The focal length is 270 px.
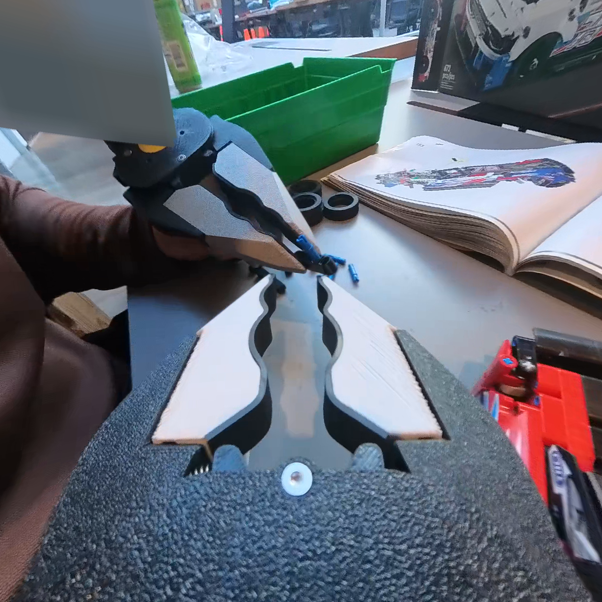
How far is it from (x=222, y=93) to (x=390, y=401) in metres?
0.55

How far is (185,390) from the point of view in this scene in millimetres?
73

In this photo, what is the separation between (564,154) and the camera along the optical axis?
0.913 feet

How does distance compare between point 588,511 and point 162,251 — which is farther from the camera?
point 162,251

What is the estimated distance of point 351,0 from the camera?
2.53 m

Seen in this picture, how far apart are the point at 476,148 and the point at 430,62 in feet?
1.07

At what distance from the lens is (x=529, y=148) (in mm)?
373

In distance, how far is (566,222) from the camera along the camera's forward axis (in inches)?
9.22

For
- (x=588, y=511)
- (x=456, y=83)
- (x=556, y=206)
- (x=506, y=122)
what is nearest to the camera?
(x=588, y=511)

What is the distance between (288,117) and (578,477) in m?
0.39

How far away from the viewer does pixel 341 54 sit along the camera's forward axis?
655 millimetres

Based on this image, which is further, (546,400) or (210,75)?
(210,75)

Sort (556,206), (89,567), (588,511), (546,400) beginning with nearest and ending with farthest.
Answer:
(89,567)
(588,511)
(546,400)
(556,206)

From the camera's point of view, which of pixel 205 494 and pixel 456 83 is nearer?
pixel 205 494

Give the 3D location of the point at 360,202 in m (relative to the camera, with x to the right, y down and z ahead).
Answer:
(0.074, -0.122, 0.342)

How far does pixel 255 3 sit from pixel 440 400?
5.73 m

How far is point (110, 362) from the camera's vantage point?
285 mm

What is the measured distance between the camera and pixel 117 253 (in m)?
0.27

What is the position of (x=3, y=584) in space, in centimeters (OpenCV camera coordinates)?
(-16.8, 16.0, 14.7)

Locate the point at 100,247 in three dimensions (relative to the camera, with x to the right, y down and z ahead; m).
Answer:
(-0.200, -0.052, 0.268)

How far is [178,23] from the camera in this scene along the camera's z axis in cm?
51.3

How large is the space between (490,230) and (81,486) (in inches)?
10.98

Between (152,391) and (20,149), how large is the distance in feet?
18.37
